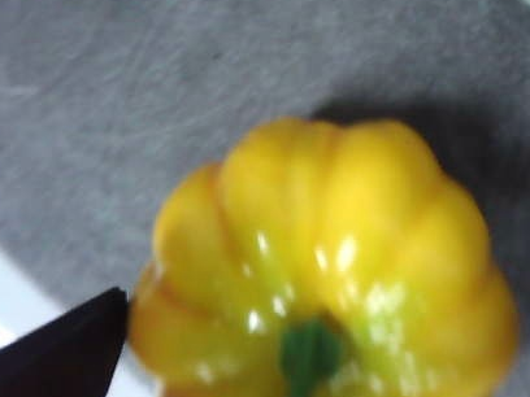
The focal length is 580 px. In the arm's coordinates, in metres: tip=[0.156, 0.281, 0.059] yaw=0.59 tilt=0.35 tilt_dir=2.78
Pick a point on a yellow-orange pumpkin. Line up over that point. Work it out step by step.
Yellow-orange pumpkin: pixel (321, 291)
Where the gripper would land: (347, 305)
Gap right in the image ≈ -0.002 m
Gap up in the image ≈ 0.007 m
Image right, in the arm's axes = (cos(yaw), sin(yaw)) = (cos(0.59), sin(0.59)) = (0.831, 0.556)
Image up, in the arm's axes = (-sin(yaw), cos(yaw)) = (-0.556, 0.831)
Move = gap right × image right + gap up × image up = -0.002 × (0.831, 0.556) + 0.007 × (-0.556, 0.831) = (-0.006, 0.005) m
New position = tip + move = (0.156, 0.281) + (-0.006, 0.005) = (0.150, 0.286) m
Distance to move = √((-0.006)² + 0.005²) = 0.008 m
Lined up before moving (within 0.02 m)? 0.008 < 0.02, so yes
